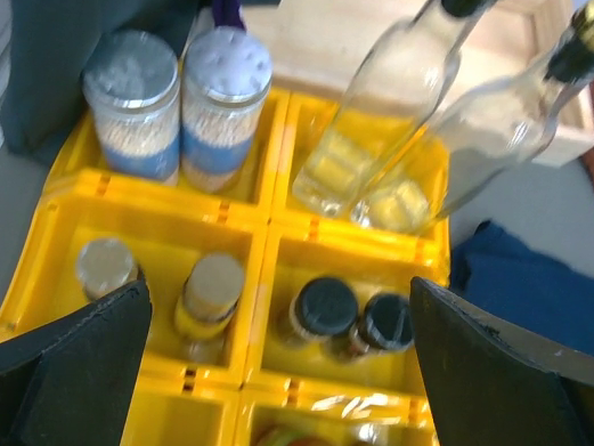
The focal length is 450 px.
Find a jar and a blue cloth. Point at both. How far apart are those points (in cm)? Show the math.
Jar: at (130, 86), depth ≈ 26.4 cm
Blue cloth: at (526, 288), depth ≈ 42.2 cm
Difference in the image plane ≈ 35.5 cm
Depth difference = 42.2 − 26.4 = 15.8 cm
Straight-line distance = √(difference in the image plane² + depth difference²) = √(35.5² + 15.8²) = 38.9 cm
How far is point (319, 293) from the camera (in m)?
0.294
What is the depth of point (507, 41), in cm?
56.7
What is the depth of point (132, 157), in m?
0.317
